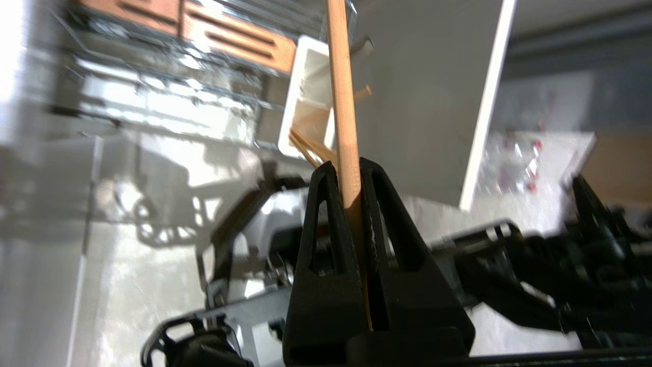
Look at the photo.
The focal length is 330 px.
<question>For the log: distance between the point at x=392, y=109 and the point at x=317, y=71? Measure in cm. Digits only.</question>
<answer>13.1</answer>
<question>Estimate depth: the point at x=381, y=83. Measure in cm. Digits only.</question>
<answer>54.8</answer>
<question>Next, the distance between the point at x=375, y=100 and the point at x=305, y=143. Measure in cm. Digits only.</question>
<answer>15.8</answer>
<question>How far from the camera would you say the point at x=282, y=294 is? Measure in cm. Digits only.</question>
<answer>53.1</answer>
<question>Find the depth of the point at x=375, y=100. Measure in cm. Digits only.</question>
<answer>55.9</answer>
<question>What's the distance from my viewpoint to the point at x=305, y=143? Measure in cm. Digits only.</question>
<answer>48.8</answer>
